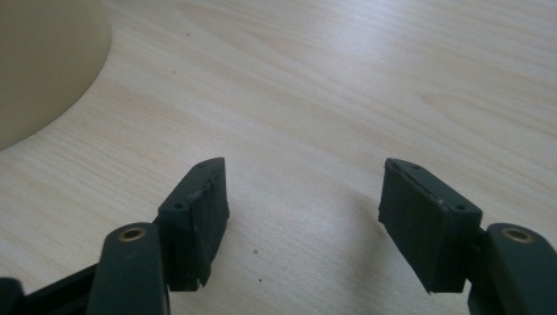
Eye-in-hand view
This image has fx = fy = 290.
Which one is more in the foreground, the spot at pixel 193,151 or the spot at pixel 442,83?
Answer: The spot at pixel 193,151 is closer.
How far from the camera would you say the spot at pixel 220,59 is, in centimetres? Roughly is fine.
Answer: I'd say 15 cm.
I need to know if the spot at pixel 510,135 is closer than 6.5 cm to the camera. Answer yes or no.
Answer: no
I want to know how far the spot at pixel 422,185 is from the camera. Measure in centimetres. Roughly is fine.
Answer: 7 cm, roughly.
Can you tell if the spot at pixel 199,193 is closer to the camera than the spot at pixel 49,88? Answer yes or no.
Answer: yes
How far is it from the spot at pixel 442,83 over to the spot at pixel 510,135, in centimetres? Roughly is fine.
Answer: Around 4 cm.
